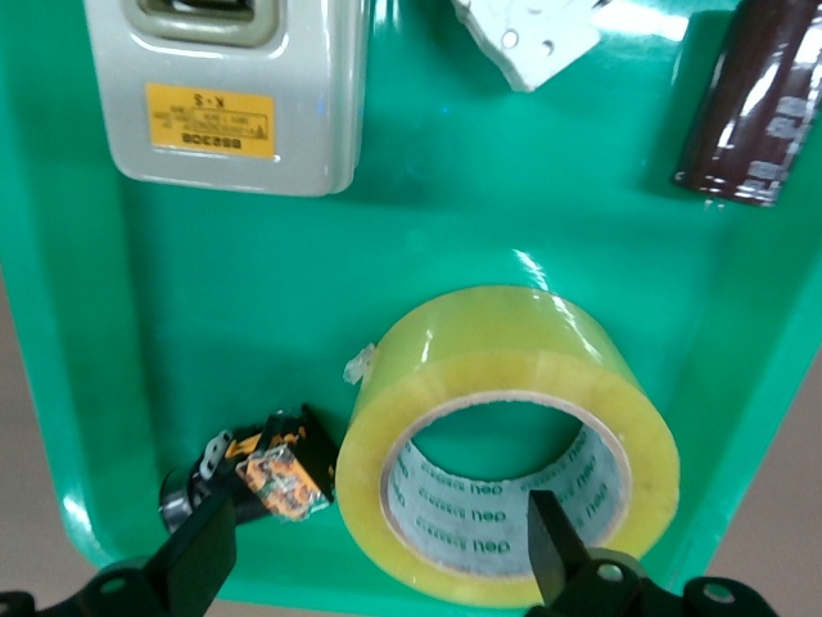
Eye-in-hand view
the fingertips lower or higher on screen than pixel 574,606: higher
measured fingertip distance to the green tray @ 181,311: 11 cm
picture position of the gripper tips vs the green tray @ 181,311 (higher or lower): lower
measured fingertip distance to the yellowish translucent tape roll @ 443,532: 4 cm
